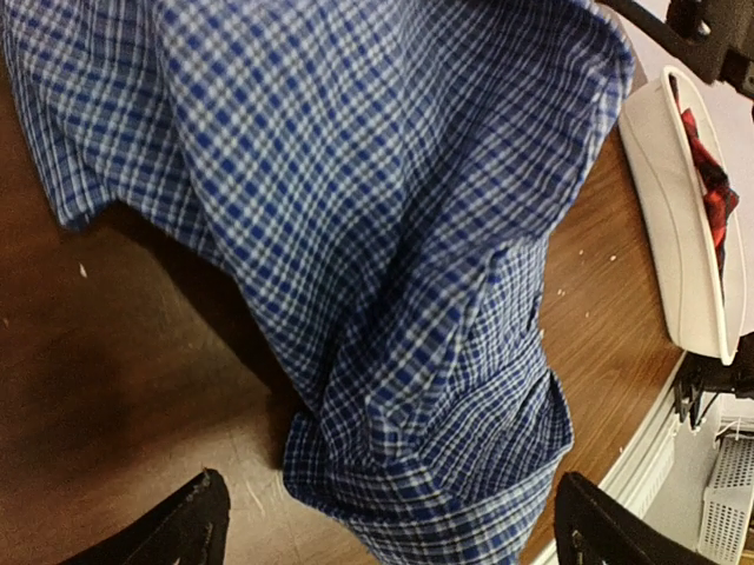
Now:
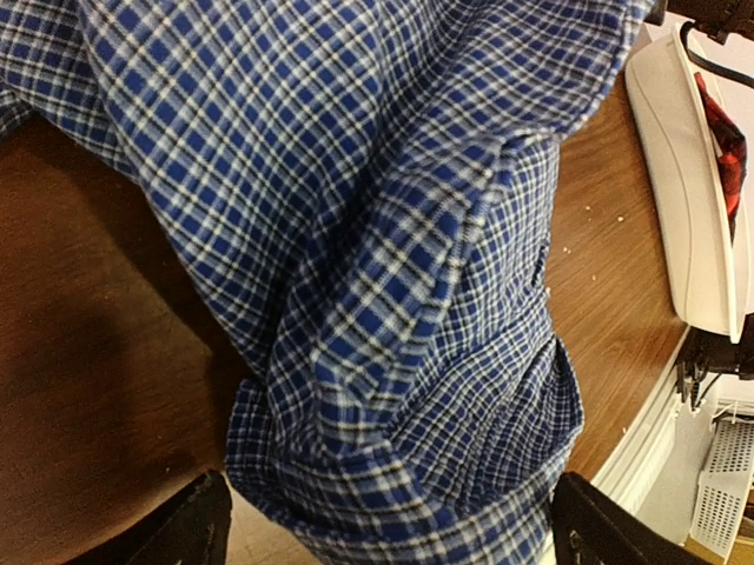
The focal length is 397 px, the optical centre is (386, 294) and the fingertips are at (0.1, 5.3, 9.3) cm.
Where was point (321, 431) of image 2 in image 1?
[371, 448]
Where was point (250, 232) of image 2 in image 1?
[312, 308]
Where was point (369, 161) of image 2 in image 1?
[397, 252]
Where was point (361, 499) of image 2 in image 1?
[398, 493]
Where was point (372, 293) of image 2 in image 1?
[405, 359]
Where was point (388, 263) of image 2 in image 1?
[415, 338]
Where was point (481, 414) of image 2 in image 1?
[485, 437]
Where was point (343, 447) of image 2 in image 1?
[387, 459]
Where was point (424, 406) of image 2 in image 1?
[439, 431]
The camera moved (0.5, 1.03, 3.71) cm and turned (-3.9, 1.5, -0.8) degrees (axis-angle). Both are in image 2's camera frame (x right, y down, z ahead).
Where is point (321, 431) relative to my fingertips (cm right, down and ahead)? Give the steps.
Match in image 1: (371, 448)
Lens distortion: too large to triangulate
Depth by eye ~ 8.1 cm
Right of the camera = (x - centre x) * depth / focal length = (321 - 386) * 8.1 / 397 = -1.3 cm
Down from the camera = (y - centre y) * depth / focal length = (431 - 294) * 8.1 / 397 = 2.8 cm
From the fingertips = (right, down, depth) - fingertips = (-1.3, 2.8, 8.1) - (0.1, 5.3, 9.3) = (-1.4, -2.5, -1.2) cm
Would the fingertips close on that exact spot? no
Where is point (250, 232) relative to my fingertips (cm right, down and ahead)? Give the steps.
Match in image 1: (312, 308)
Lens distortion: too large to triangulate
Depth by eye ~ 9.1 cm
Right of the camera ~ -3.3 cm
Down from the camera ~ -1.5 cm
From the fingertips = (right, down, depth) - fingertips = (-3.3, -1.5, 9.1) - (0.1, 5.3, 9.3) = (-3.4, -6.8, -0.2) cm
Would the fingertips close on that exact spot? no
